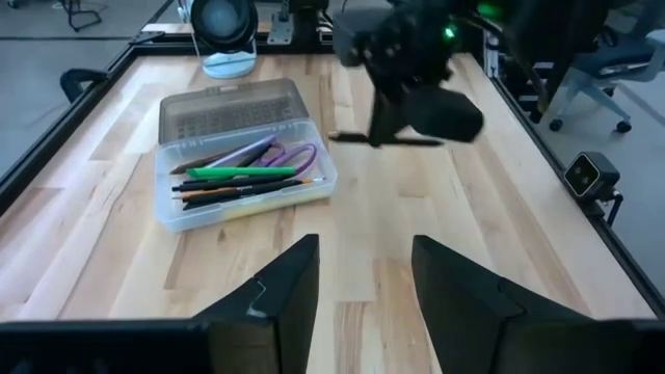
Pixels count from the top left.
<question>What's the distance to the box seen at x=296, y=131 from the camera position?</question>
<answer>47.1 centimetres</answer>
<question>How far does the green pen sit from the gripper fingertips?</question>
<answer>33.5 centimetres</answer>
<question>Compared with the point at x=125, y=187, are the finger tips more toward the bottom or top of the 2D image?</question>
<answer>bottom</answer>
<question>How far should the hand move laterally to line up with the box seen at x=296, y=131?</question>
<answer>left by 6.6 centimetres</answer>
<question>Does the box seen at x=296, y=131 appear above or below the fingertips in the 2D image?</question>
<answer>above</answer>
